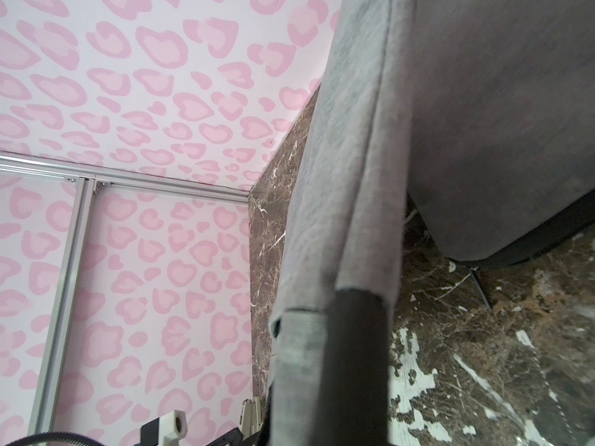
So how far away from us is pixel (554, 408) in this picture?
I'd estimate 151 millimeters.

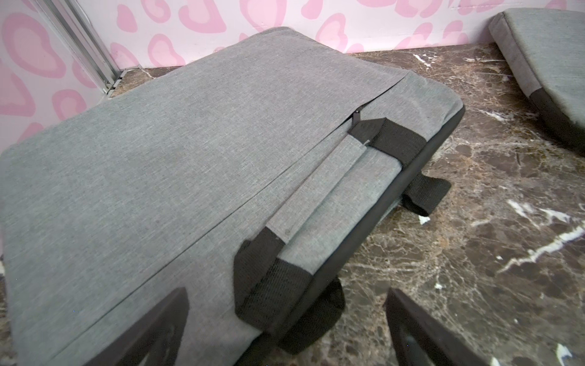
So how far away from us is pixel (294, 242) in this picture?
I'd estimate 134 millimeters.

